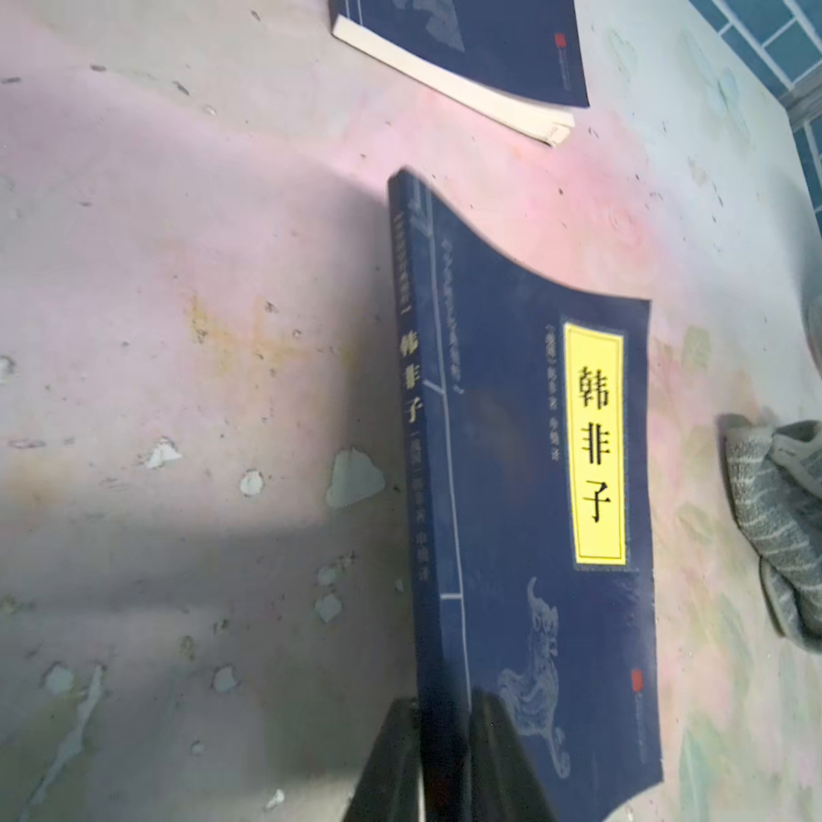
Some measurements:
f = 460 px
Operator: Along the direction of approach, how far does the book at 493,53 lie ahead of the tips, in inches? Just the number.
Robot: 8.2
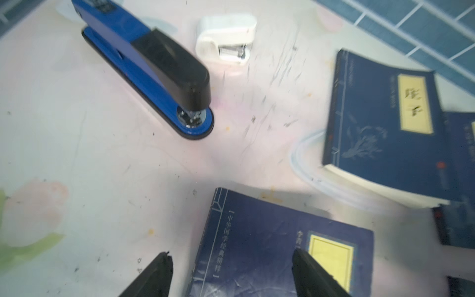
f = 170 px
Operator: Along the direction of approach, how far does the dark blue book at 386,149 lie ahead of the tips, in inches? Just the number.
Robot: 4.6
